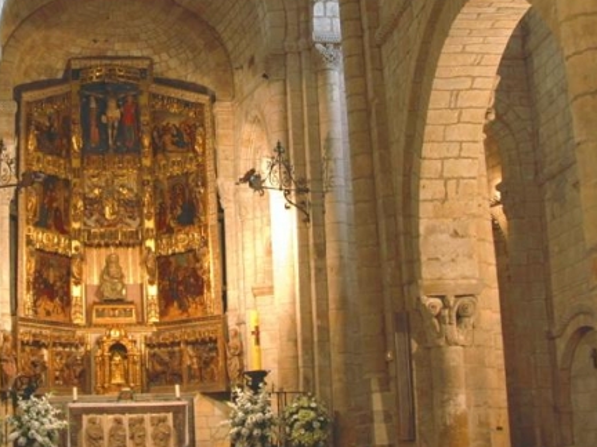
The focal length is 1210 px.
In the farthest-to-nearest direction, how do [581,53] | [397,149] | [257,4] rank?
[257,4] > [397,149] > [581,53]

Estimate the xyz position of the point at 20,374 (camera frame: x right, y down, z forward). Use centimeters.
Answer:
(-557, 305, 2397)

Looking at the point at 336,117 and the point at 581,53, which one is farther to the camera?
the point at 336,117

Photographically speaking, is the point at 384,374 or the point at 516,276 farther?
the point at 516,276

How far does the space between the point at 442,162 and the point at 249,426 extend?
626 cm

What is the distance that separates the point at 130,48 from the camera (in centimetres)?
2765

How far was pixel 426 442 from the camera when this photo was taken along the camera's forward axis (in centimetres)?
1354

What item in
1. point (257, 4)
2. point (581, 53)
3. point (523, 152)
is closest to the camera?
point (581, 53)

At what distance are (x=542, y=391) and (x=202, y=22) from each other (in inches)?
470

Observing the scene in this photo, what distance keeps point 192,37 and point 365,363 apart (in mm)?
14279

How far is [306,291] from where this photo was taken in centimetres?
2108

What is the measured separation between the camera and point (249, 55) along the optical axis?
25.3 meters

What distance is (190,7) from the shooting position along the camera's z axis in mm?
26647

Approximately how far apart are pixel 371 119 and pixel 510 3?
3.25 m

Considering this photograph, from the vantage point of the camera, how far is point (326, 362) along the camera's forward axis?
20170mm

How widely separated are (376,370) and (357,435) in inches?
71.7

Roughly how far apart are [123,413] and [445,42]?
10.9 metres

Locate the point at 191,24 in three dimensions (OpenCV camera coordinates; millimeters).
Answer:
(-2422, -4549, 27263)

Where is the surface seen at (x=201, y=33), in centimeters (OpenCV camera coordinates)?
(-220, -432, 2726)

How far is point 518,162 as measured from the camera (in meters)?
19.7

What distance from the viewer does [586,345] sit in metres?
18.1

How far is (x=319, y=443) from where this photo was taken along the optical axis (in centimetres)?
1727

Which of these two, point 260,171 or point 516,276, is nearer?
point 516,276
